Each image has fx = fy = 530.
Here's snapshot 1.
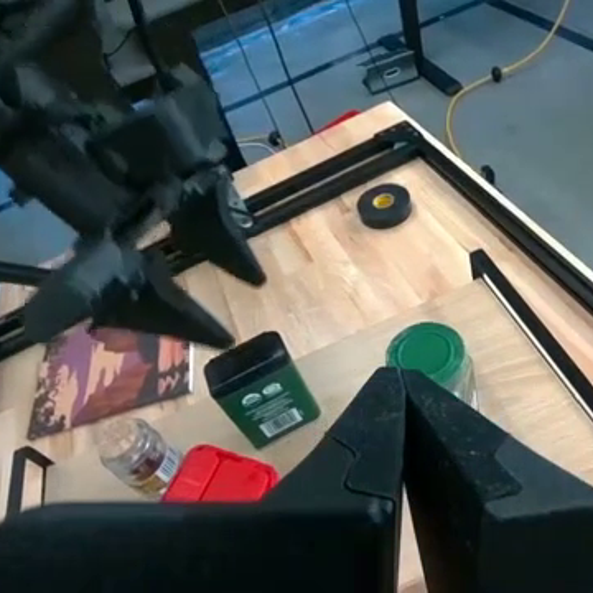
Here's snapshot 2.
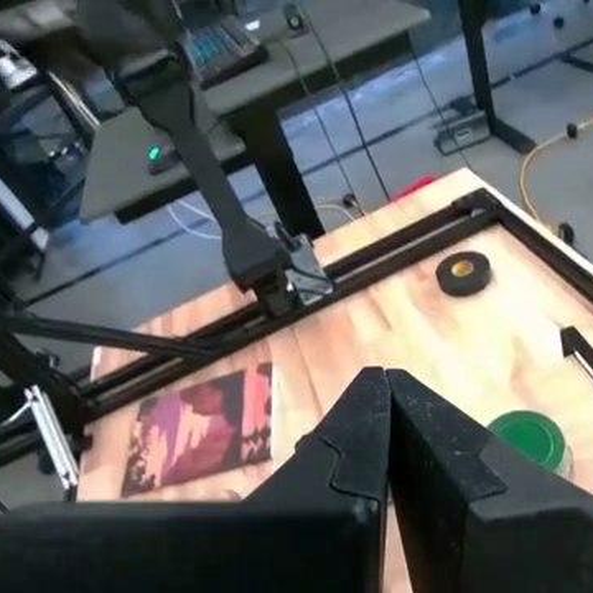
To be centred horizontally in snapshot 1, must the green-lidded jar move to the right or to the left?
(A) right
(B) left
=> B
